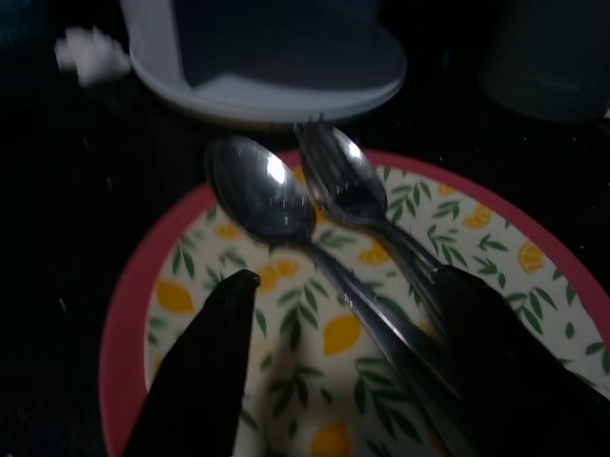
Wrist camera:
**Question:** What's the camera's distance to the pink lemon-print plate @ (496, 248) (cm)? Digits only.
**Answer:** 19.3

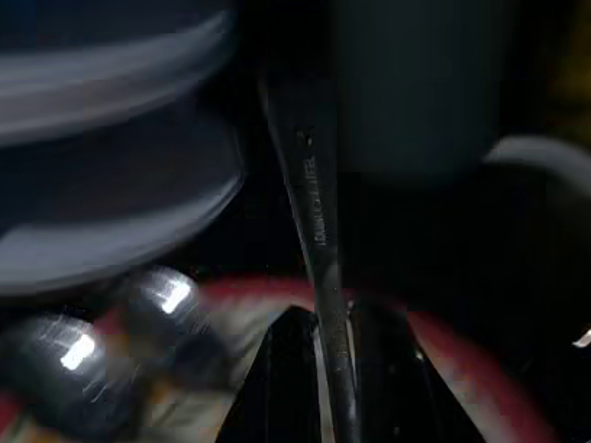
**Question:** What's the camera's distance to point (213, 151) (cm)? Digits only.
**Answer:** 38.6

